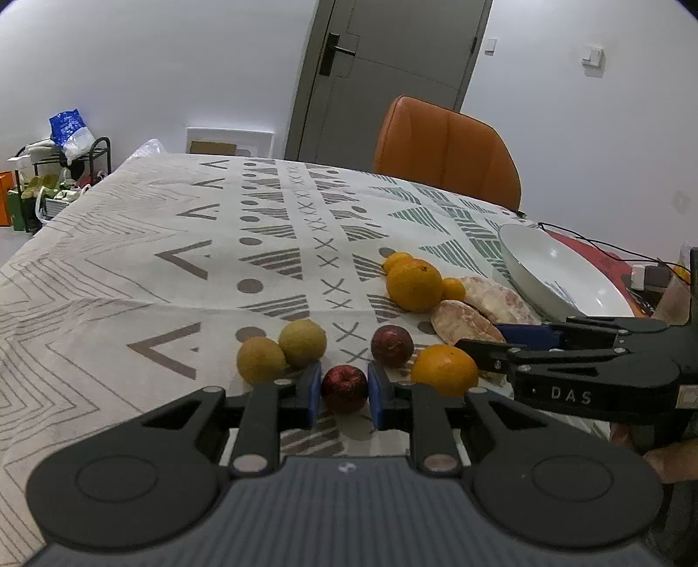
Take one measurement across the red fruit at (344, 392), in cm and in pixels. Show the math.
True size: about 2.2 cm
Opposite edges: (344, 364), (344, 414)
Size in pixels = 414 - 364 = 50 px
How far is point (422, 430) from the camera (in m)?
0.07
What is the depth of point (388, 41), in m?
1.28
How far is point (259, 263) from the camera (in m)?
0.24
